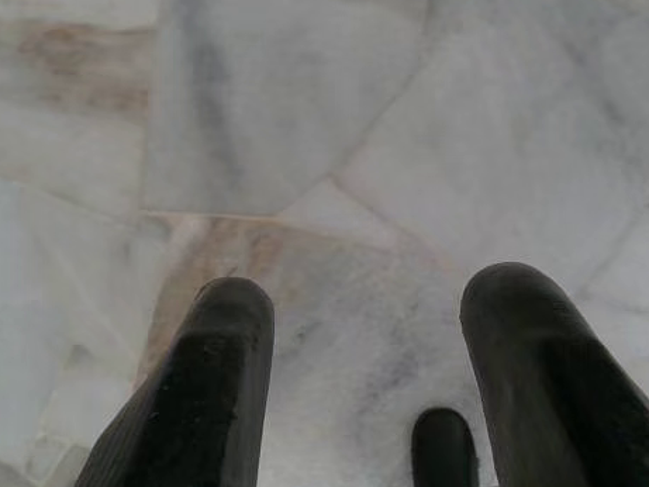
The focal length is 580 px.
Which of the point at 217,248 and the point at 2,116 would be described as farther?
the point at 2,116

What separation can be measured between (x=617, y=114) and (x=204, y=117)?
0.50m

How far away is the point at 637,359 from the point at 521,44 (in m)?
0.40

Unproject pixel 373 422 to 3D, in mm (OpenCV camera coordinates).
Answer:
(56, 204, 637)

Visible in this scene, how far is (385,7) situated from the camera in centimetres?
72.7

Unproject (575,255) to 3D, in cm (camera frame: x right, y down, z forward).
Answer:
(28.7, 1.4, 65.1)

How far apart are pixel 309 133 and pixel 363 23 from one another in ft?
0.51

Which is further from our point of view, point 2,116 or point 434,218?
point 2,116

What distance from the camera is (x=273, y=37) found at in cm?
73.5

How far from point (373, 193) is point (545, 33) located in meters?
0.29

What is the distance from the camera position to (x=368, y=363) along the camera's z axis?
0.65 meters

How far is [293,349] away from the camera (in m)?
0.66

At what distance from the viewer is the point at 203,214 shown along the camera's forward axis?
70.2 centimetres

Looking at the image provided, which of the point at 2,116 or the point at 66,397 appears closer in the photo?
the point at 66,397

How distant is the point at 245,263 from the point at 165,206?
126mm

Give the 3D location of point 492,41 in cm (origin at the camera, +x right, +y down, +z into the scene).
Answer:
(20.4, -24.5, 70.7)

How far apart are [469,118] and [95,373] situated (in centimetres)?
54.4

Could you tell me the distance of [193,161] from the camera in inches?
28.20

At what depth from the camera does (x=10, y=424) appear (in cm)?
68.4

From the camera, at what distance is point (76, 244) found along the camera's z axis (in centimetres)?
71.5

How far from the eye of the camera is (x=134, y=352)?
683 millimetres
